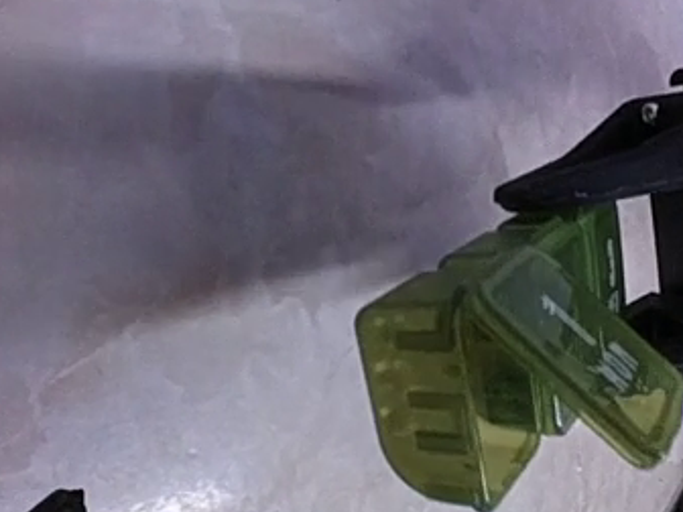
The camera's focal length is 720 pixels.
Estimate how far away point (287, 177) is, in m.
0.178
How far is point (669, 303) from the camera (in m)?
0.205
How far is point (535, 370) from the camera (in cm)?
10.8
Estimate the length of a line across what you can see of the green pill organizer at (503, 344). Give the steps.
Actual span ≈ 4.8 cm
Opposite edges: (373, 401), (631, 329)
Span in pixels = √((631 − 373)² + (401 − 329)²) = 268 px
